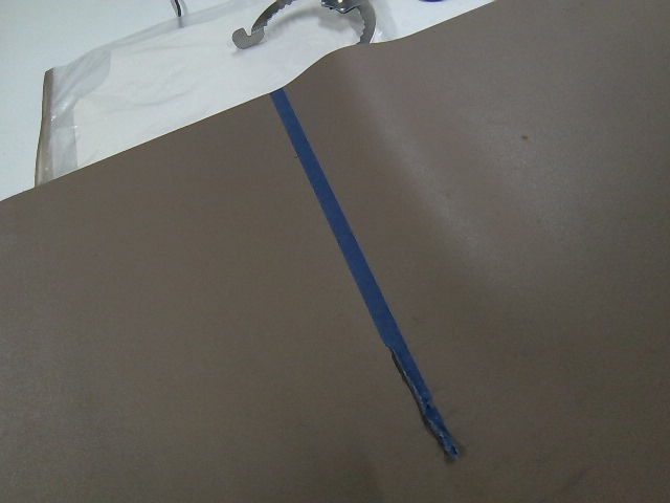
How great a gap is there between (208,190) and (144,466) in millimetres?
162

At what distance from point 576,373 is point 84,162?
455 millimetres

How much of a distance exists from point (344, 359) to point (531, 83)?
0.687ft

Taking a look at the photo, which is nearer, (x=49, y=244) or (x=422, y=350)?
(x=422, y=350)

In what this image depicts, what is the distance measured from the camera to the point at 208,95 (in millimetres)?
496

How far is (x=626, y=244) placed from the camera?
247 millimetres

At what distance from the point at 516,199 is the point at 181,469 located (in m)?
0.222

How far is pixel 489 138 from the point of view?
0.292 m

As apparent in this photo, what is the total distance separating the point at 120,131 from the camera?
1.595 ft

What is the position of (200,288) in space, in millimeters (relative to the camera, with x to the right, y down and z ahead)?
(-77, 20, 277)

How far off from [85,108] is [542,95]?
449mm

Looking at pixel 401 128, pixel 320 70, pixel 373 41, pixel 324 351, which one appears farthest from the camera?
pixel 373 41

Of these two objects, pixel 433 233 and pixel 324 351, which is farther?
pixel 433 233

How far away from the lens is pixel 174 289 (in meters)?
0.280

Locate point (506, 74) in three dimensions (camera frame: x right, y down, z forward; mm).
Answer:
(110, -115, 313)

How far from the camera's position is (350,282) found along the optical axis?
0.262 metres

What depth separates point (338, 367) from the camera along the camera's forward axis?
242 millimetres

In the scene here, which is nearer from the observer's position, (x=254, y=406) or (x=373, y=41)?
(x=254, y=406)

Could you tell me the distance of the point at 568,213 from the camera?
260mm

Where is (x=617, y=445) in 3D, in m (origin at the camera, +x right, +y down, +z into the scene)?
(0.119, 0.081, 0.206)

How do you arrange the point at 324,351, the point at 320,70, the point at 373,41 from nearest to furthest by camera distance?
the point at 324,351 → the point at 320,70 → the point at 373,41

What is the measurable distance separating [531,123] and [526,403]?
16.6 centimetres

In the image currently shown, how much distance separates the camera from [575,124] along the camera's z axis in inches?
11.29
